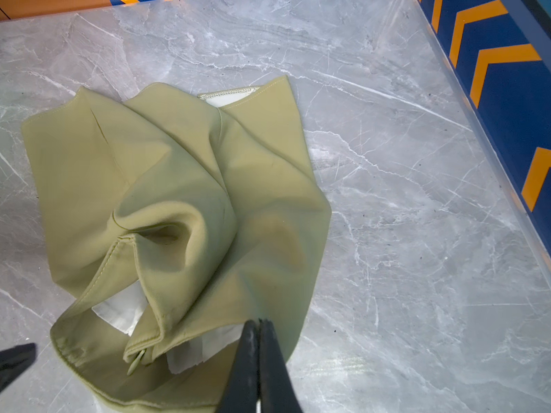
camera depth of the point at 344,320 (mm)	254
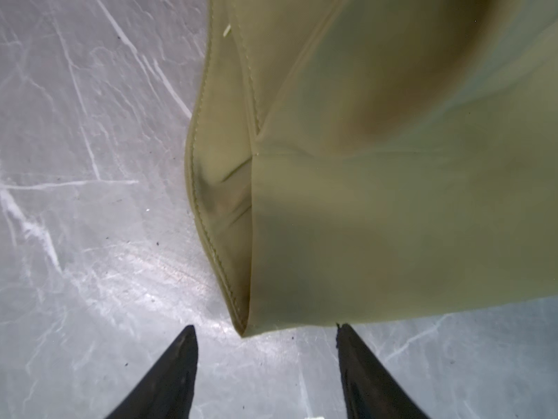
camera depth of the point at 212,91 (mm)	123
